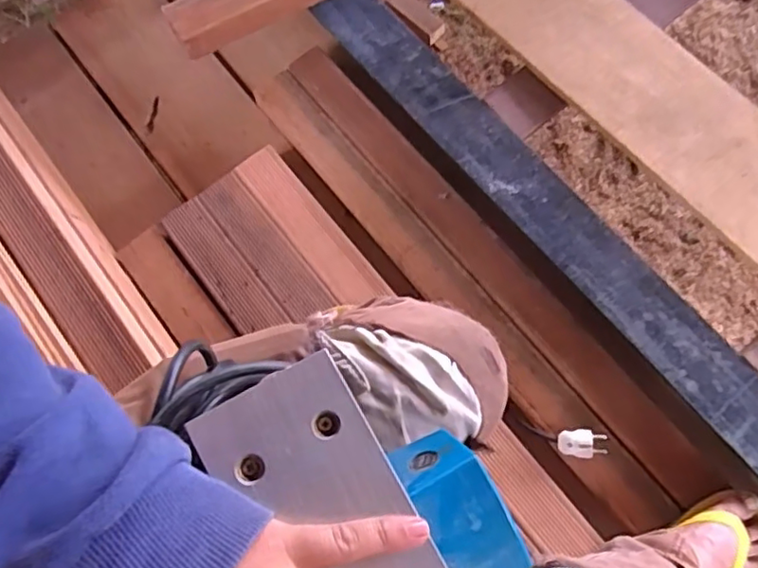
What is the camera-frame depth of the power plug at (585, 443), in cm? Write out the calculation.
Opposite edges: (556, 437), (608, 438)
Physical span across the view ≈ 6.8 cm
Apparent span = sqrt((608 - 556)^2 + (438 - 437)^2) = 52 px
Focal length ≈ 610 px
Distance from the camera = focal length * physical span / apparent span = 610 * 6.8 / 52 = 79.8 cm
